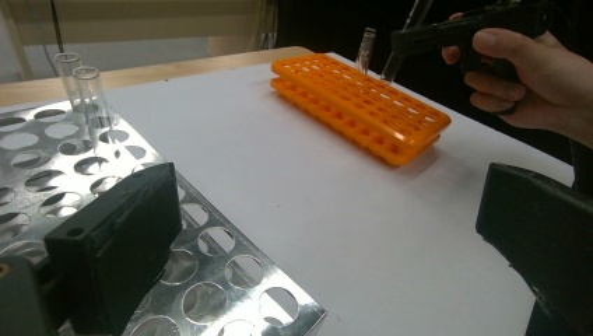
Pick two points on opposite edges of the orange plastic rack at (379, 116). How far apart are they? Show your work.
Real span ≈ 24.5 cm
Opposite edges: (273, 63), (429, 145)
Span in the image = √((429 − 273)² + (145 − 63)²) = 176 px
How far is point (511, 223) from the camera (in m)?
0.077
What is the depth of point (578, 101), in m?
0.294
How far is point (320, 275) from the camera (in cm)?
24.1
